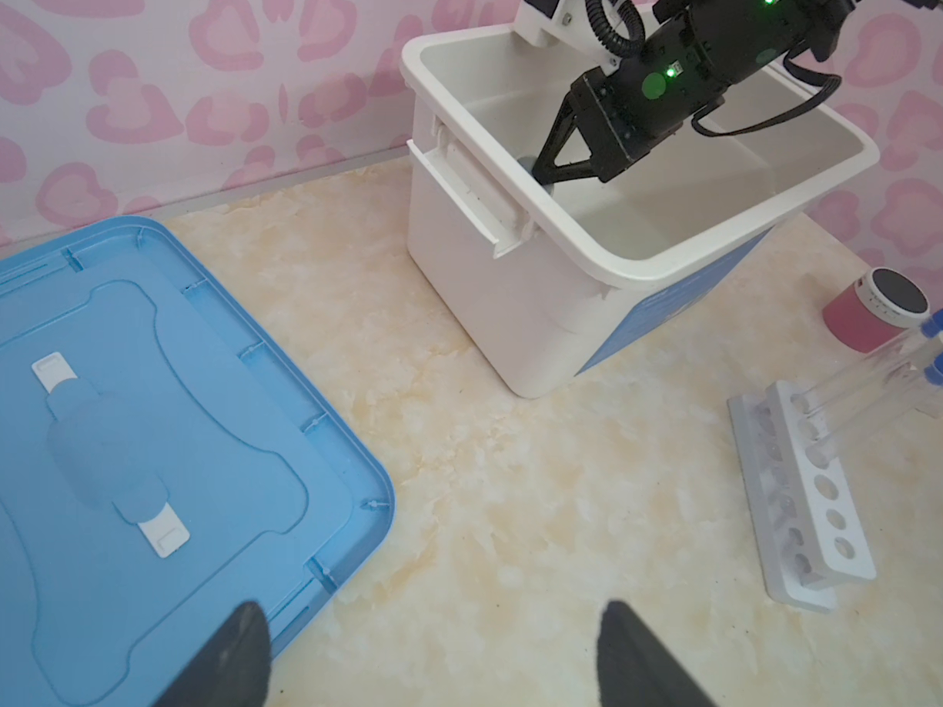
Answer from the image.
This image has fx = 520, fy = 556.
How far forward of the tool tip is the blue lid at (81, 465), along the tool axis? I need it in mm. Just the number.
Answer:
198
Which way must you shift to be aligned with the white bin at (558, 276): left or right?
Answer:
right
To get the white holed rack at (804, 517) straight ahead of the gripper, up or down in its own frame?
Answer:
down
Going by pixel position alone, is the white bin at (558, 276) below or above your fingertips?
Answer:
above
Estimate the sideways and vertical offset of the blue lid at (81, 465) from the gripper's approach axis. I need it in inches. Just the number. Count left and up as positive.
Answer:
8.5, -5.0
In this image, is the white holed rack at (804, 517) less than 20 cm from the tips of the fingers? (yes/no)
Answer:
no
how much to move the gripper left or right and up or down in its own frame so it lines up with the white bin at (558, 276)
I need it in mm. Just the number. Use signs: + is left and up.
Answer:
-81, -21
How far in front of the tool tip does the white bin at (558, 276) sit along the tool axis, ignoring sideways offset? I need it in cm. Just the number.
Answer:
22.7
